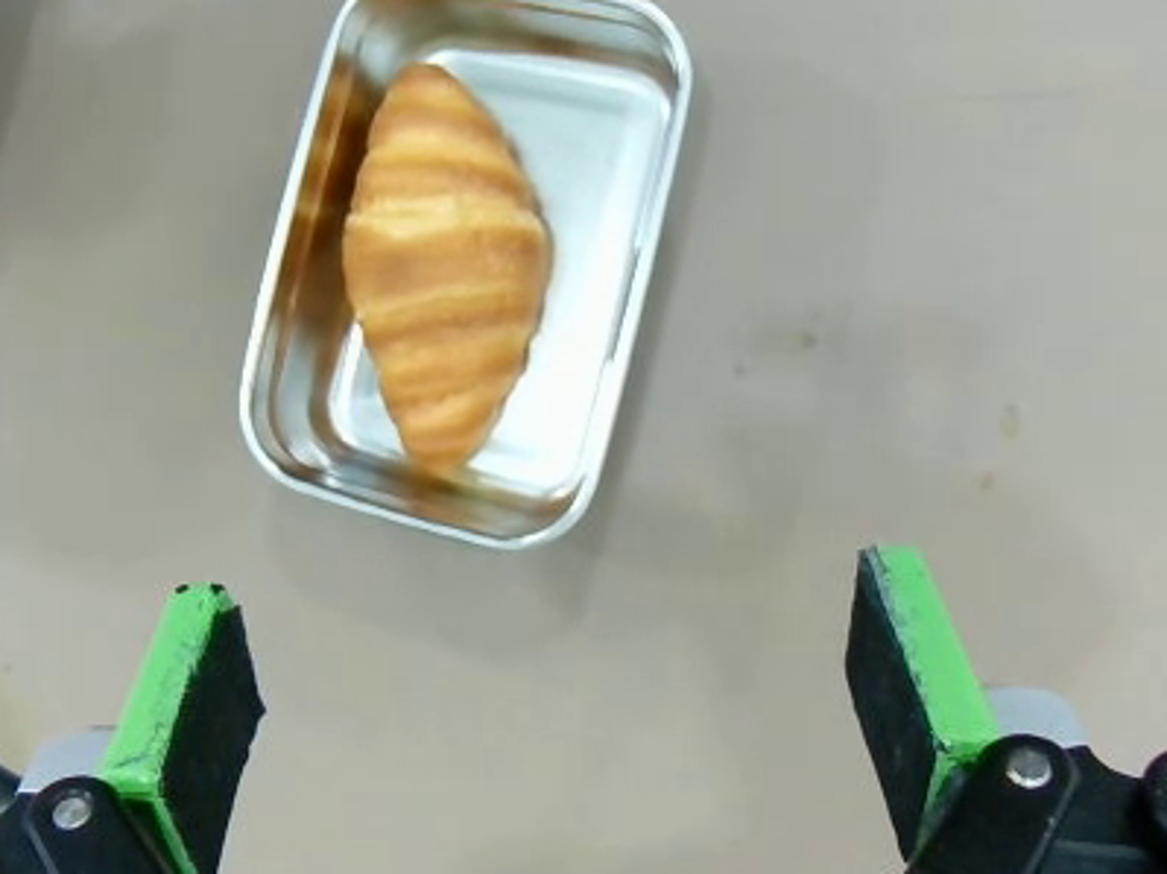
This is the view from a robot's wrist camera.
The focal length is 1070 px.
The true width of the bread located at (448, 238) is 7.1 centimeters.
